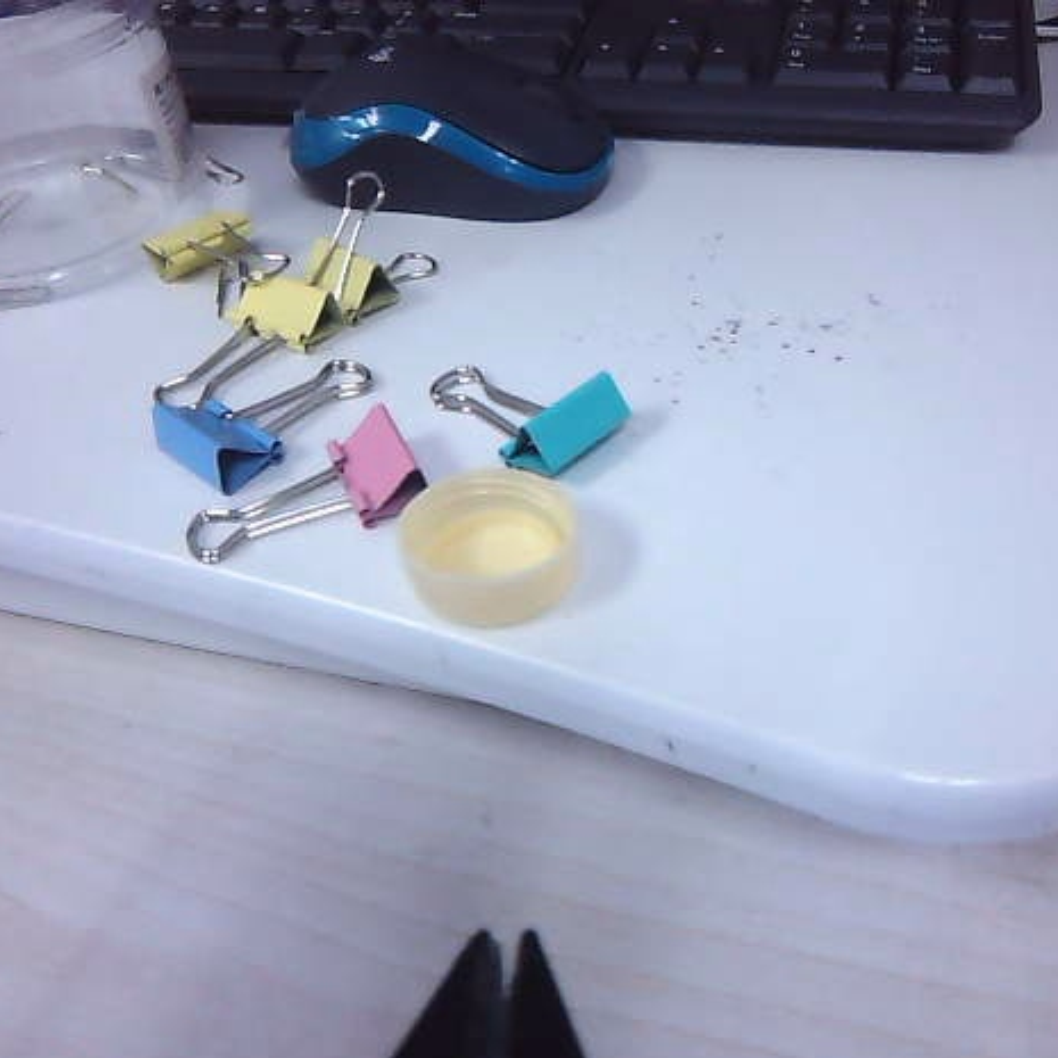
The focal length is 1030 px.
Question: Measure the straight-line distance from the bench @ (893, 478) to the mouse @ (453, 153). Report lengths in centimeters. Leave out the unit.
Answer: 16.0

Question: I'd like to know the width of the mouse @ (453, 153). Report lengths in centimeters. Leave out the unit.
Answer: 4.9

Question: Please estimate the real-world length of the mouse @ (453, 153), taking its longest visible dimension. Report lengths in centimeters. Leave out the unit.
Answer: 9.3

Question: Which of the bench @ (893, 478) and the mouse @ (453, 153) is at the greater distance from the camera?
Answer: mouse

